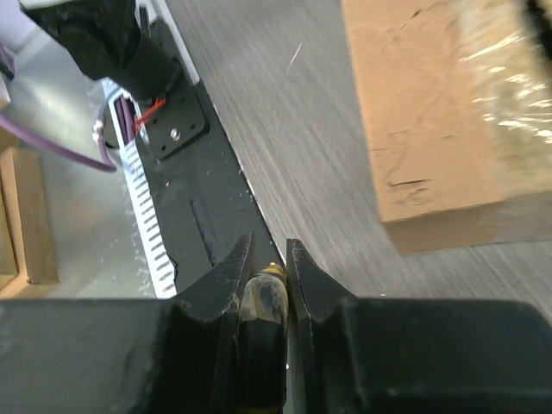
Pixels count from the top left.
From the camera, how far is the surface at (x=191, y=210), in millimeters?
328 millimeters
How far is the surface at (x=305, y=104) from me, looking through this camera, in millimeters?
312 millimeters
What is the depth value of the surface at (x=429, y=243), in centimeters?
21.1 centimeters
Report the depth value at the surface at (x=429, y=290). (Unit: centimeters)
23.1 centimeters
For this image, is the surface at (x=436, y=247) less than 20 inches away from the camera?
yes
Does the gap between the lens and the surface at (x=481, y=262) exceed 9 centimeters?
yes
